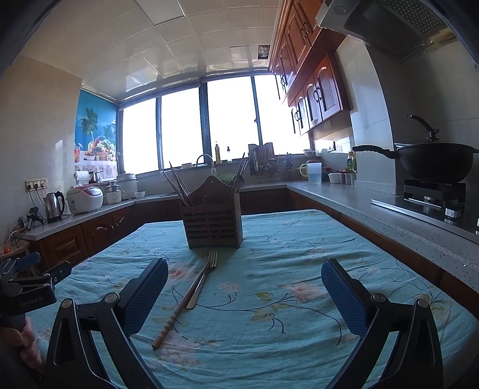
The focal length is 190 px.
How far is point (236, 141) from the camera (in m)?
2.172
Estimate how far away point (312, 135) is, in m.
2.086
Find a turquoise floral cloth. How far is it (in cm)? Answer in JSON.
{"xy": [265, 323], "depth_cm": 19.9}
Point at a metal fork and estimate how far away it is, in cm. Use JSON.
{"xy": [213, 254], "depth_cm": 43.3}
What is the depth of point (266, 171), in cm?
187.9
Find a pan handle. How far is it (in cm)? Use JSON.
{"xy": [389, 154], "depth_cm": 48.2}
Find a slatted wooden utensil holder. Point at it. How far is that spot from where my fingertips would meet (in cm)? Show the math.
Where the fingertips would meet: at (244, 256), depth ~ 12.9 cm
Slatted wooden utensil holder: at (212, 223), depth ~ 46.4 cm
Forward = object depth - fingertip depth = 46.4 - 12.9 = 33.5 cm
Right of the fingertips ~ -8.0 cm
Down from the fingertips ~ 1.0 cm
Total distance = sqrt(forward**2 + right**2 + down**2) = sqrt(33.5**2 + (-8.0)**2 + 1.0**2) = 34.5 cm
